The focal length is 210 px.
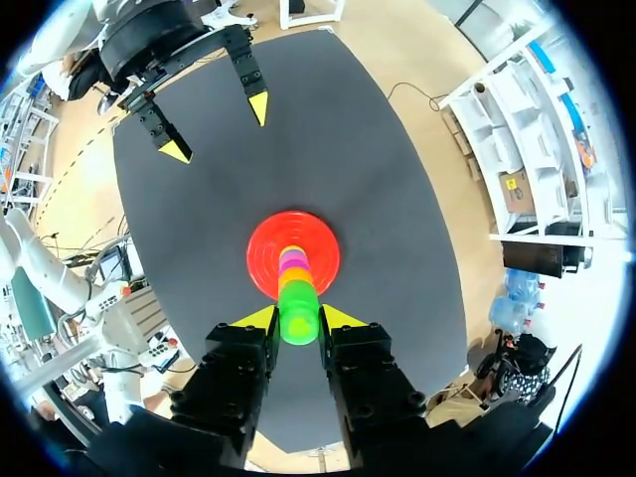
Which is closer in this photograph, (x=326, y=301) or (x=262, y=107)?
(x=262, y=107)

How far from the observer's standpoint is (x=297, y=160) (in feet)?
1.271

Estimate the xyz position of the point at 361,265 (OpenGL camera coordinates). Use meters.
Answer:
(0.108, -0.066, -0.401)

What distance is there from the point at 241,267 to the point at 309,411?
429mm

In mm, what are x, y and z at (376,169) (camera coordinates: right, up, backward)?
(141, 127, -396)

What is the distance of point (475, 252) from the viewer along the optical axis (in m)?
1.159

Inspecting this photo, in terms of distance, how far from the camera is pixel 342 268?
0.399 metres

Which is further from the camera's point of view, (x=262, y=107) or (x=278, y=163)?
(x=278, y=163)

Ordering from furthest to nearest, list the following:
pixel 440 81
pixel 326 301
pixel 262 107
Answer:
pixel 440 81, pixel 326 301, pixel 262 107

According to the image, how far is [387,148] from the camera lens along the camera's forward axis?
39.5 cm

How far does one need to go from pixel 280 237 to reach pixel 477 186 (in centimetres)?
156.1

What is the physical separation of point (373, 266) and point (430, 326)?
24.1 cm

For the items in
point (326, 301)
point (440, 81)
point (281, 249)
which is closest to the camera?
point (281, 249)

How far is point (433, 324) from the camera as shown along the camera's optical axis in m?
0.417

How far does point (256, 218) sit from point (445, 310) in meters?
0.498

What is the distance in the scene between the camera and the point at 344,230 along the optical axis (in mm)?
397

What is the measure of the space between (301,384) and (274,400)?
0.316 ft

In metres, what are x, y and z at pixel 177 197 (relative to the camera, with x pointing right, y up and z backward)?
(-0.268, 0.073, -0.375)

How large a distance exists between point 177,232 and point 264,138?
26.1 centimetres

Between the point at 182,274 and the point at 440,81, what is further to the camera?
the point at 440,81

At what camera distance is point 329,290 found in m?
0.400

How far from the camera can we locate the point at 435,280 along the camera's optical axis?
1.352 feet

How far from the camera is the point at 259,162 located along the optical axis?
1.258 ft
